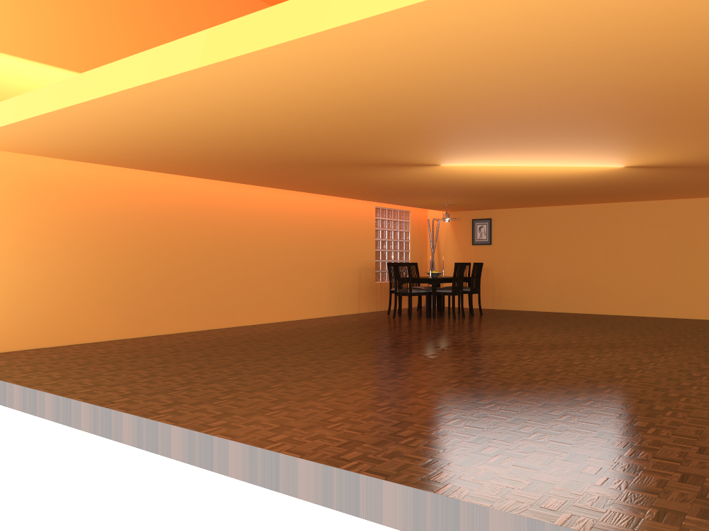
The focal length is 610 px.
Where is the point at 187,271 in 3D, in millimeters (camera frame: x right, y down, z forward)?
(-1909, 67, 7038)

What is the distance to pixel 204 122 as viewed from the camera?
158 inches

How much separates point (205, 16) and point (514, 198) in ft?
15.4

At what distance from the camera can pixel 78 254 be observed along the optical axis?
6.00 meters

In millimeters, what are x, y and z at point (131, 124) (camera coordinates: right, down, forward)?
(-1481, -935, 4073)

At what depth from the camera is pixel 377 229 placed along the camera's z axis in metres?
10.1

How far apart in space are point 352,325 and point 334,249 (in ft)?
5.57

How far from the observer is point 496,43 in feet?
8.38

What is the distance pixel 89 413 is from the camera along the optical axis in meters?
3.47

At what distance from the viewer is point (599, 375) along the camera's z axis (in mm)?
4360

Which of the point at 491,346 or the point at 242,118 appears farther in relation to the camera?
the point at 491,346

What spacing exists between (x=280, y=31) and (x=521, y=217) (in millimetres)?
8285

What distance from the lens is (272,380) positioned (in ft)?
13.6

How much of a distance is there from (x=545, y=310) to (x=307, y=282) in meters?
4.02

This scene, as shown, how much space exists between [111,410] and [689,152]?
4.77 meters

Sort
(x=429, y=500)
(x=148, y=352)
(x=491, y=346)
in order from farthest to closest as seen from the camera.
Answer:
(x=491, y=346) > (x=148, y=352) > (x=429, y=500)

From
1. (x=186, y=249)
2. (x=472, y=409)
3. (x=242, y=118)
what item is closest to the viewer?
(x=472, y=409)

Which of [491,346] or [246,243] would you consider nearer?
[491,346]

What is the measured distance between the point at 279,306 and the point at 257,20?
19.2 feet

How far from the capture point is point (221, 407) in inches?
133

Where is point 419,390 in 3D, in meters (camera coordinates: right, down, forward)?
(0.40, 0.78, 3.84)

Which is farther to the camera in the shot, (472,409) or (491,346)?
(491,346)

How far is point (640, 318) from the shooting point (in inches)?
347
